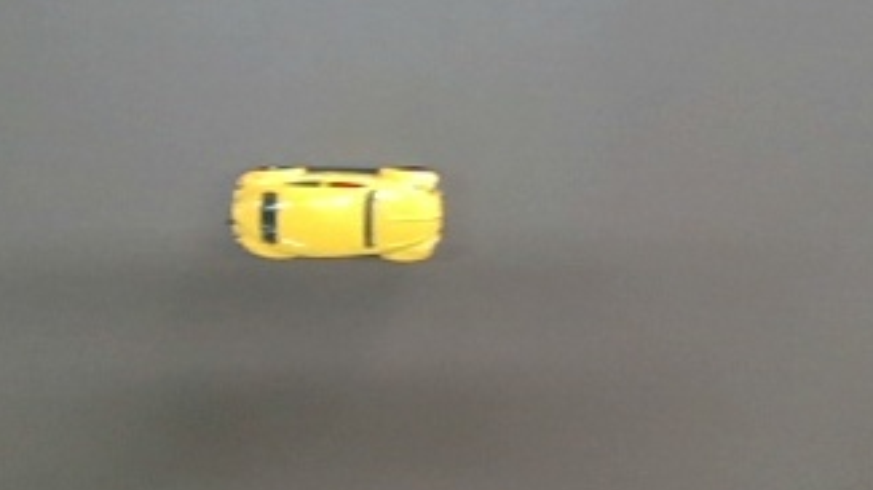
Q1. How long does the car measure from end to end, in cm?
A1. Around 10.9 centimetres long.

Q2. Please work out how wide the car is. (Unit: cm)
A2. Probably around 4.4 centimetres.

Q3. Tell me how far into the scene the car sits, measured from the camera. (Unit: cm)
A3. Around 51.7 centimetres.

